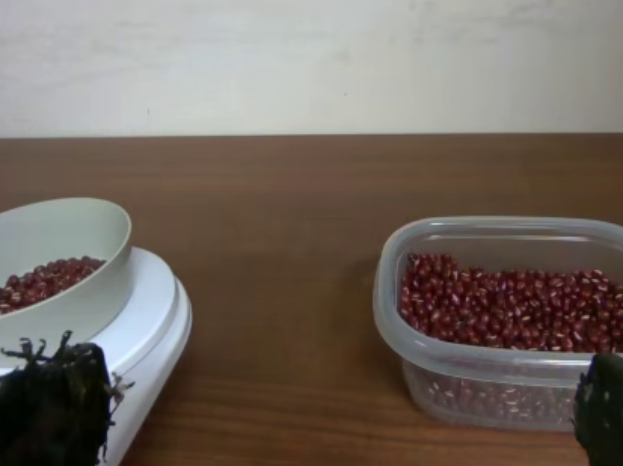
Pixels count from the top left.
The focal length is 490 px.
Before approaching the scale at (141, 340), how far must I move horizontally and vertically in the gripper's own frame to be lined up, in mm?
left 124, down 127

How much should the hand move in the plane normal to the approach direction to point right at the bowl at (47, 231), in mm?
left 210, down 91

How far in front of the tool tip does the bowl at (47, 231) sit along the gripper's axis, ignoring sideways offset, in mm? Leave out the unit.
220

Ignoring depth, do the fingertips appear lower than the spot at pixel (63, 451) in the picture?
no

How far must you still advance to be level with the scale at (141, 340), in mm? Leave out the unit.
153

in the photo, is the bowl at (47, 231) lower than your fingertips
no

